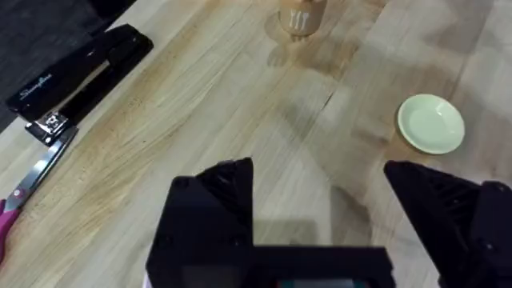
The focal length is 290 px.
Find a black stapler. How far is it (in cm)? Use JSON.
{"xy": [54, 101], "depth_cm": 31.9}
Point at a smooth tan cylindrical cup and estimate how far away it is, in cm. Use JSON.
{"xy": [301, 12], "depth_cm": 37.5}
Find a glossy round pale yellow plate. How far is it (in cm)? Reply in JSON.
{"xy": [430, 122], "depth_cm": 36.2}
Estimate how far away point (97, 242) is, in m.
0.31
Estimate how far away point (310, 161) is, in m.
0.35
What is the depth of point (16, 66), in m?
1.37
